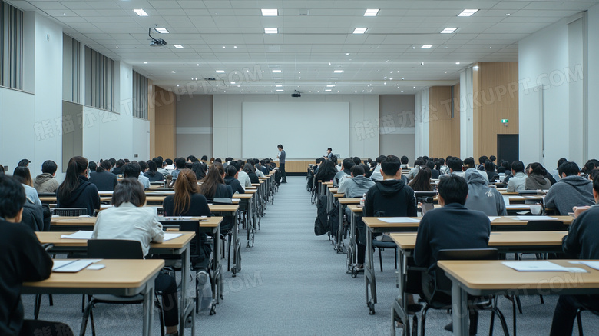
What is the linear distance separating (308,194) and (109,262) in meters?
12.3

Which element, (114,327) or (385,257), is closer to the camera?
(114,327)

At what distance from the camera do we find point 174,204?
433 centimetres

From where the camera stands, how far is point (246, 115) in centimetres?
2406

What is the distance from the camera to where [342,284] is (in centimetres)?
486

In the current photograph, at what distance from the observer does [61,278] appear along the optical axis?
7.08 ft

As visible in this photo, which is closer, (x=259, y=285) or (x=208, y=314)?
(x=208, y=314)

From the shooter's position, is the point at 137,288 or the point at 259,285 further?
the point at 259,285

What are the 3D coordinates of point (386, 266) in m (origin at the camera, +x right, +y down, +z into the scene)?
(1.02, 1.15, 5.67)

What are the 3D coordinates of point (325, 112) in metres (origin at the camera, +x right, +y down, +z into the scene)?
(1.29, -2.77, 24.17)

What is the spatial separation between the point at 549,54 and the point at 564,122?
1779 mm

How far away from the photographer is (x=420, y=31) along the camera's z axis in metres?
11.9

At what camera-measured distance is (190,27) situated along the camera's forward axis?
1143 centimetres

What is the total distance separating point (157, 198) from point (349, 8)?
5985mm

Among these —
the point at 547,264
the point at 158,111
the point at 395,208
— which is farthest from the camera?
the point at 158,111

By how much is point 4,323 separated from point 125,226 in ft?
3.51

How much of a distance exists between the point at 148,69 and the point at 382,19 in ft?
32.7

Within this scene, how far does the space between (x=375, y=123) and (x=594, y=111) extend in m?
15.1

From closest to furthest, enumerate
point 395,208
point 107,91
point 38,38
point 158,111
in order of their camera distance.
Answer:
point 395,208 → point 38,38 → point 107,91 → point 158,111

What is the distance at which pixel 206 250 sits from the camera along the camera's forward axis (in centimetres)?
395

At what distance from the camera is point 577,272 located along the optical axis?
2230 millimetres

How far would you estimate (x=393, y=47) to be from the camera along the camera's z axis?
1364cm

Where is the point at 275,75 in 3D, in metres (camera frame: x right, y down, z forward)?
(-0.93, -3.56, 18.66)
